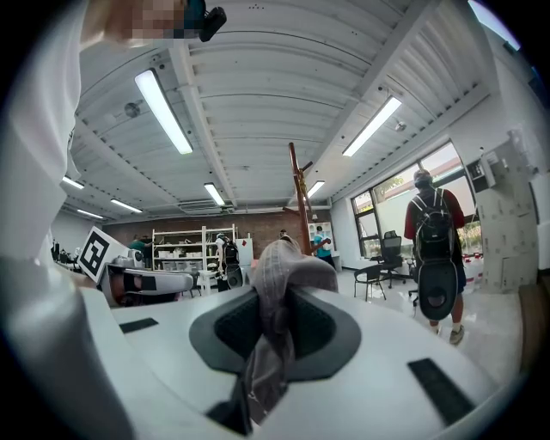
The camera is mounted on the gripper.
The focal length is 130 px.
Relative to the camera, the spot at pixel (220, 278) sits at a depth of 207 cm.
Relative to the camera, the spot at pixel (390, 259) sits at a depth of 230 cm.
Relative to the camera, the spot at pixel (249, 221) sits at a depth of 484 cm.
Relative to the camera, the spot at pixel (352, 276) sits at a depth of 336 cm.
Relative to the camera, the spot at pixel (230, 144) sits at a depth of 203 cm.
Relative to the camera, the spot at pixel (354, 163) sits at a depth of 287 cm.
